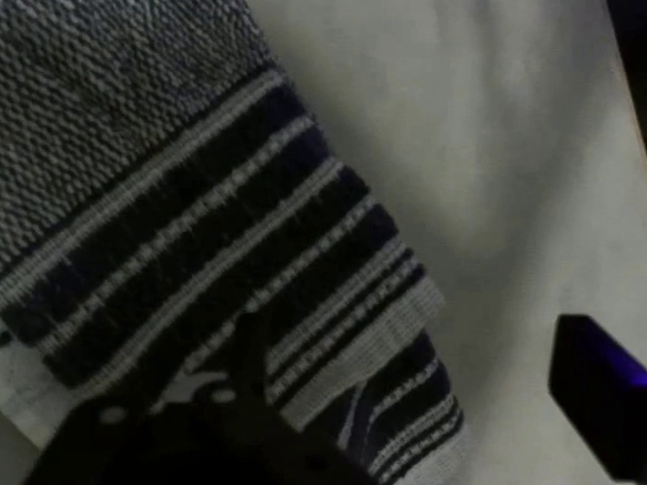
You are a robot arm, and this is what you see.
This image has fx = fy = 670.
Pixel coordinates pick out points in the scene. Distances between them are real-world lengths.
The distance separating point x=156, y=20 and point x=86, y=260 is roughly 0.089m.
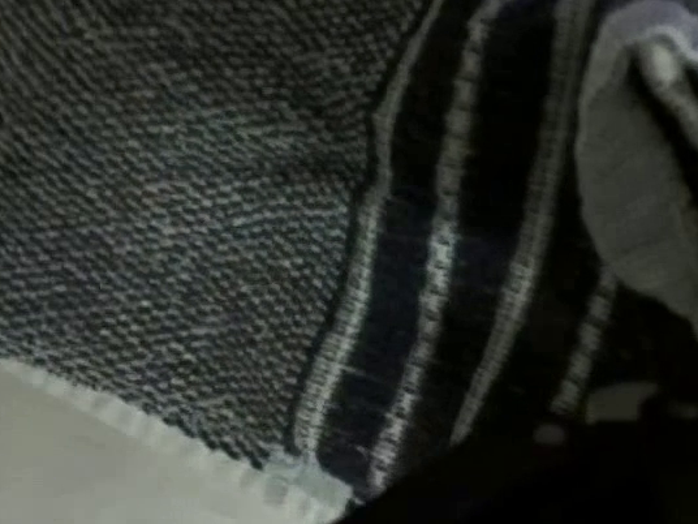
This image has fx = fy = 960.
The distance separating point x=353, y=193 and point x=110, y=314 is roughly 0.074m.
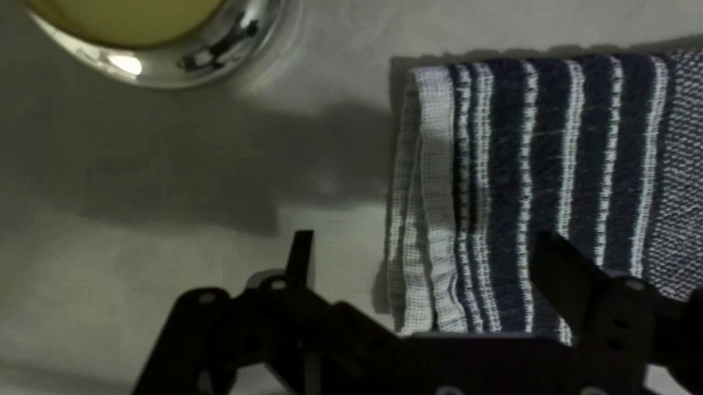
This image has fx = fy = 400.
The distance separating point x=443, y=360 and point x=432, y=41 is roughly 0.131m.
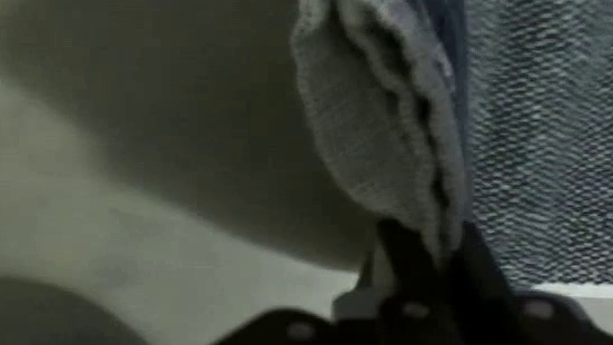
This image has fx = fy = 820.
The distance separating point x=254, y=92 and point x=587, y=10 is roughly 0.127m.
